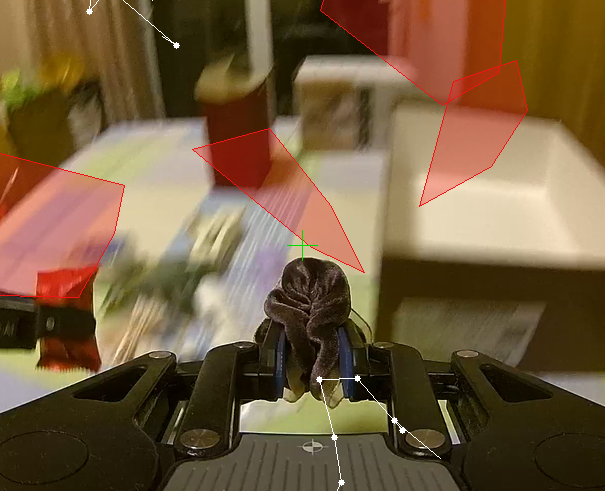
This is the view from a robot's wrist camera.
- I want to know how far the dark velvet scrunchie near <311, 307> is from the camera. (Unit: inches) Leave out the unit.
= 4.9
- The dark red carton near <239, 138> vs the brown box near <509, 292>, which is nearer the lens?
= brown box
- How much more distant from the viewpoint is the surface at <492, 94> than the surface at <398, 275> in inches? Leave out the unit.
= 16.6
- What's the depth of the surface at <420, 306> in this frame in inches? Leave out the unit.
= 9.4
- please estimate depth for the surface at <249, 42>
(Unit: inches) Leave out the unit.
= 65.0
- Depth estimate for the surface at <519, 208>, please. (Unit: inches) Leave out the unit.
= 18.2
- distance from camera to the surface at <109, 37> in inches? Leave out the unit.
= 53.0
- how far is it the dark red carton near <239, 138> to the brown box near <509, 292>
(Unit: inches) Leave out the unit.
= 14.6
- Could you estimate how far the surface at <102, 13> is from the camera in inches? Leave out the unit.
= 50.1
